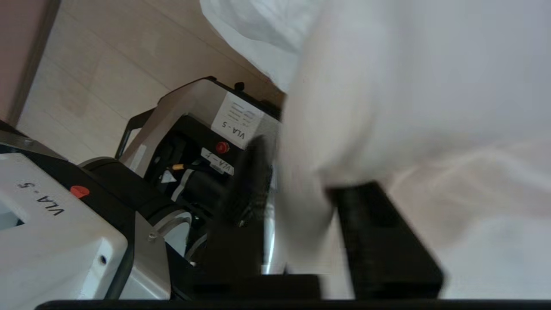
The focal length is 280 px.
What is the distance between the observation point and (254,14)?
12.27 inches
